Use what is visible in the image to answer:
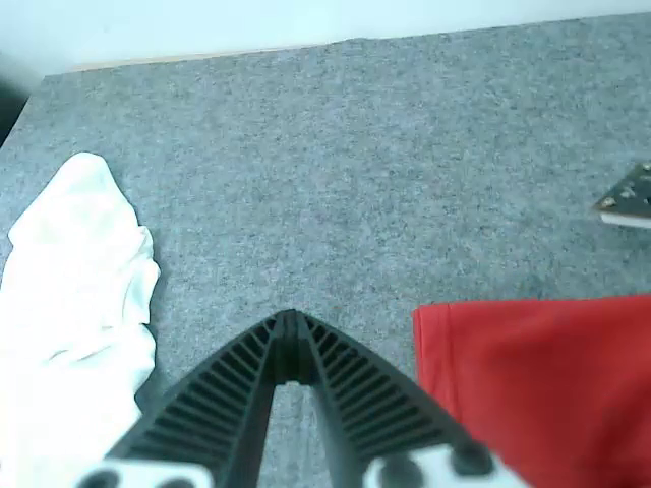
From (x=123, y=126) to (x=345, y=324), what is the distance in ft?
1.053

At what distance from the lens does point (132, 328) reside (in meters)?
0.327

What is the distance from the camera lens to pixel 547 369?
0.878ft

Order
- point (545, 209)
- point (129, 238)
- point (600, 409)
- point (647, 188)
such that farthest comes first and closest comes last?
point (129, 238), point (545, 209), point (600, 409), point (647, 188)

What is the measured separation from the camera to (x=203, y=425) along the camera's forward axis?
8.6 centimetres

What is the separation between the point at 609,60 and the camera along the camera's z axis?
0.381 m

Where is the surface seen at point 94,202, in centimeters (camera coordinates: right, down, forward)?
(-20.0, -3.6, 40.1)

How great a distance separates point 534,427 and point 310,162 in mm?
254

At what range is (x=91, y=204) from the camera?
0.400m

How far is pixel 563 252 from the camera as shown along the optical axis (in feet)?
1.004

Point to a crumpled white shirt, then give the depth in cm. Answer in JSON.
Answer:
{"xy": [71, 306], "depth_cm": 34.3}

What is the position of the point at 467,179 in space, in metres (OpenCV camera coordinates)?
(0.110, -0.050, 0.351)

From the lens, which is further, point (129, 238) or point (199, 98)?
point (199, 98)

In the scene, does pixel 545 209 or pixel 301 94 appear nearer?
pixel 545 209

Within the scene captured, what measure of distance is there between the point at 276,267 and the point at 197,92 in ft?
0.771

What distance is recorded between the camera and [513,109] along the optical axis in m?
0.376

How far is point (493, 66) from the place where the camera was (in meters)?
0.405

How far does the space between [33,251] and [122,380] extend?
156mm
